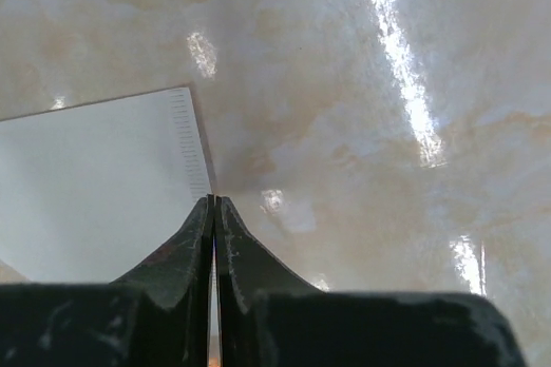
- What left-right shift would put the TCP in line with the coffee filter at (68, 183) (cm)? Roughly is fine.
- left: 6 cm
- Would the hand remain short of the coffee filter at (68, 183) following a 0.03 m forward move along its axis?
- no
